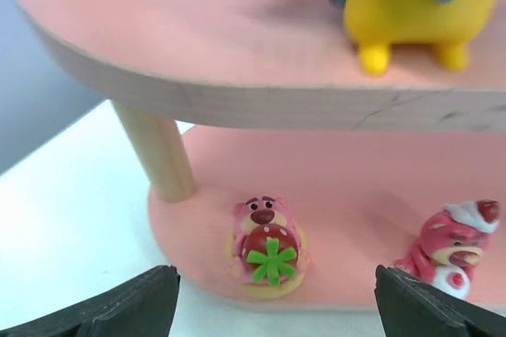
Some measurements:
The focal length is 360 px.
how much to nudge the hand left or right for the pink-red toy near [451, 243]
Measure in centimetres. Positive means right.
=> +9.7
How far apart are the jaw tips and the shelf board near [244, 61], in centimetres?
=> 8.4
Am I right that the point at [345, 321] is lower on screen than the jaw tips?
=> yes
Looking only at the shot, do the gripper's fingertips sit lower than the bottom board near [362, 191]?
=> yes
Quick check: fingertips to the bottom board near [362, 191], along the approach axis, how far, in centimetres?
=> 10.5
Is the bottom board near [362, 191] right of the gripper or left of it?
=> right
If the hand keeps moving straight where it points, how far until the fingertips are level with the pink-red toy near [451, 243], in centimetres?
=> 3.2
